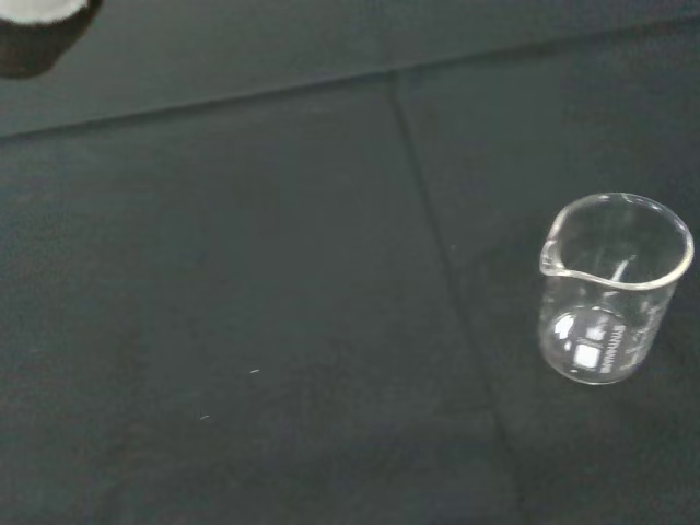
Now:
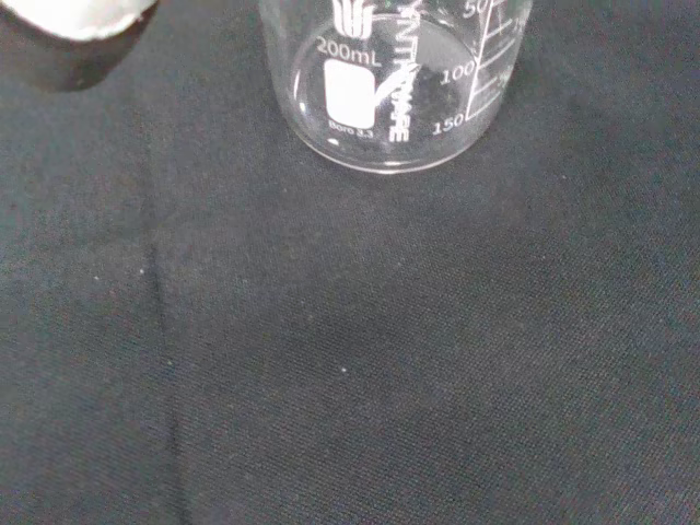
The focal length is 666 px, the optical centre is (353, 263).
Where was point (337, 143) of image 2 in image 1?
[576, 371]
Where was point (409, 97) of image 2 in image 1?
[612, 358]
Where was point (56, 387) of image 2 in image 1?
[470, 470]
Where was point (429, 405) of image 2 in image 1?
[628, 487]
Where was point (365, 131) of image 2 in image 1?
[591, 368]
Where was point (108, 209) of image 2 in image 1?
[476, 396]
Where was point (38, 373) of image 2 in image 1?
[462, 464]
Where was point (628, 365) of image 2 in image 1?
out of view
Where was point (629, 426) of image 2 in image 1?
out of view
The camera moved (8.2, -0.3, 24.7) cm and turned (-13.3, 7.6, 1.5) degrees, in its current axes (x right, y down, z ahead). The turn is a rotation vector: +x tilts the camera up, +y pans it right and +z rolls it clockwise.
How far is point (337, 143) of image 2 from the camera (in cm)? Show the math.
Same point in image 1: (576, 371)
Lens distortion: small
With the camera's turn undone = (576, 371) rotated by (13.3, -7.6, -1.5) degrees = (480, 210)
Parallax in x = 480 - 337 = 143 px
Pixels from centre = 480 - 353 = 127 px
Depth = (focal length * move right - pixels from centre * move ahead) / parallax = (666 * 8.2 - 127 * 24.7) / 143 = (5461.2 - 3136.9) / 143 = 2324.3 / 143 = 16.3 cm
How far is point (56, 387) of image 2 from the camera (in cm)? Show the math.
Same point in image 1: (470, 470)
Lens distortion: small
With the camera's turn undone = (470, 470) rotated by (13.3, -7.6, -1.5) degrees = (380, 305)
Parallax in x = 380 - 56 = 324 px
Pixels from centre = 380 - 353 = 27 px
Depth = (focal length * move right - pixels from centre * move ahead) / parallax = (666 * 8.2 - 27 * 24.7) / 324 = (5461.2 - 666.9) / 324 = 4794.3 / 324 = 14.8 cm
